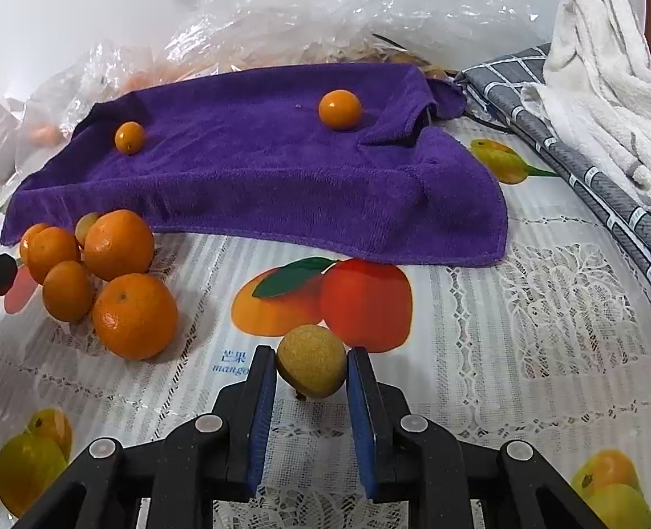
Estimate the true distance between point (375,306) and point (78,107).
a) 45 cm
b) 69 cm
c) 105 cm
a) 45 cm
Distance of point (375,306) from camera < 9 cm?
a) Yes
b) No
b) No
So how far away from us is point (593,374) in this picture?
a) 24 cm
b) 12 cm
b) 12 cm
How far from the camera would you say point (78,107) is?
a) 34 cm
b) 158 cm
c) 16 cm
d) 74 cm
a) 34 cm
